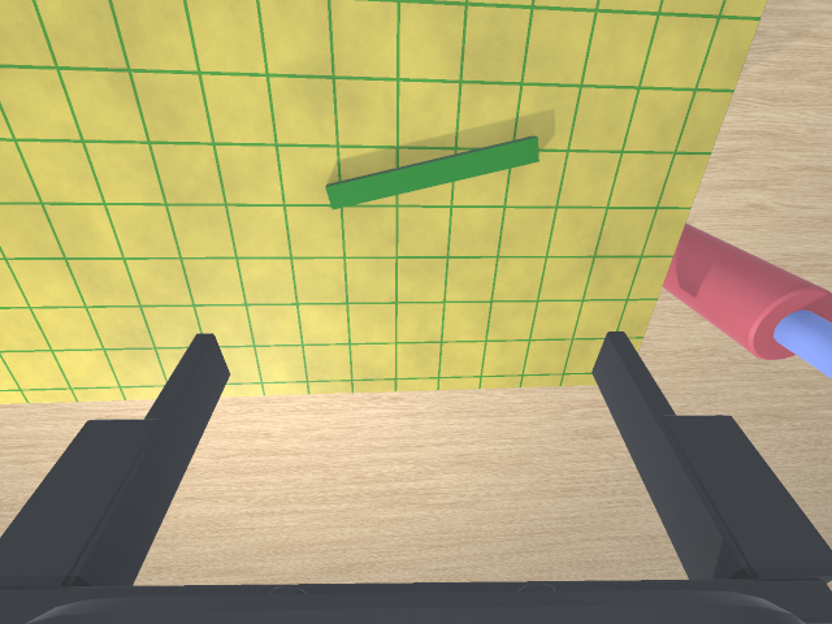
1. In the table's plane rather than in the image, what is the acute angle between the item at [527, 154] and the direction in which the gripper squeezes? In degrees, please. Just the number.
12
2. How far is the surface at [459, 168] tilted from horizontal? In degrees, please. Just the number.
0
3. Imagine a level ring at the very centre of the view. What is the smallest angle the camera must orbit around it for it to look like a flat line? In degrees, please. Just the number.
60
